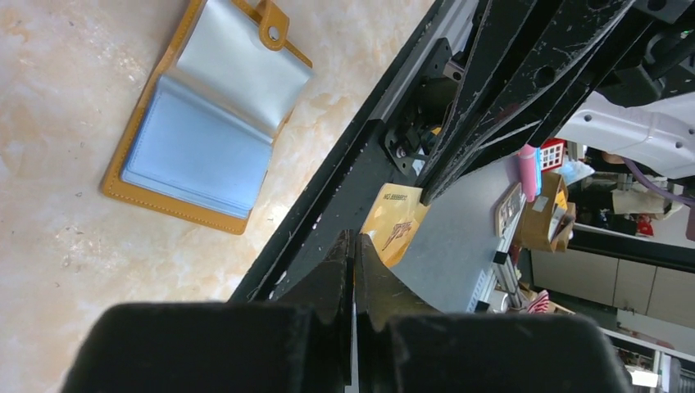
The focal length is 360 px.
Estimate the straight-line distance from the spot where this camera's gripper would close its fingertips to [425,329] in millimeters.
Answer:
118

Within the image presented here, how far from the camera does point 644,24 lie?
15.8 centimetres

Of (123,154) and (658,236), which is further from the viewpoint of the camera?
(658,236)

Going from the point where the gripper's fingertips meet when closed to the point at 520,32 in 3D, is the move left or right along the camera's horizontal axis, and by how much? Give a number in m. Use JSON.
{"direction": "right", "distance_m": 0.075}

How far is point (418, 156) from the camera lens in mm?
445

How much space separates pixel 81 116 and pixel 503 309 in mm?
867

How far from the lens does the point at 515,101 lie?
6.39 inches

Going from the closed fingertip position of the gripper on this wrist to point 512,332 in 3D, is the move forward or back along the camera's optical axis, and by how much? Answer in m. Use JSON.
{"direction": "back", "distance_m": 0.118}

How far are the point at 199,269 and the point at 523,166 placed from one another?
0.755 meters

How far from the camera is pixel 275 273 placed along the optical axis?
0.328 meters

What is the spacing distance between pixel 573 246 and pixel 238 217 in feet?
15.522

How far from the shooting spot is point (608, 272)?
157.35 inches

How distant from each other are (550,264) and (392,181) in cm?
481.9

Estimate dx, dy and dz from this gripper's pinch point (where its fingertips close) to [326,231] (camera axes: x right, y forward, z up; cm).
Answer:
(-2.8, 21.7, -1.6)

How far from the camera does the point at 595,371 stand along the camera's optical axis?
2.9 cm

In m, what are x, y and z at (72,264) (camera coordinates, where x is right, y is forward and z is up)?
(-0.163, 0.203, -0.039)

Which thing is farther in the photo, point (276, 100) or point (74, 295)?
point (276, 100)

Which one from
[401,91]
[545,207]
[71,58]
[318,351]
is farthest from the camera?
[545,207]

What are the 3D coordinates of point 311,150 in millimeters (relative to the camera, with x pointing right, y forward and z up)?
(-40, 334, 44)

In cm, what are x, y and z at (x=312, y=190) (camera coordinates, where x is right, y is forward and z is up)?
(-4.0, 35.0, 0.6)

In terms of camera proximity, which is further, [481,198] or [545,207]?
[545,207]

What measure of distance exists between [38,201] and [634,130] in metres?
0.491

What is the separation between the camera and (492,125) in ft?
0.547

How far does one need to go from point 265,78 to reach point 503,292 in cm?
77.6

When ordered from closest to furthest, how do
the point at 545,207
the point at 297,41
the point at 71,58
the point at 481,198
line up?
the point at 71,58 → the point at 297,41 → the point at 481,198 → the point at 545,207

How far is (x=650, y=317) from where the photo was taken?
12.717 feet

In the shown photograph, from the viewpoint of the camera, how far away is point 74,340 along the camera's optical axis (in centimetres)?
21.0
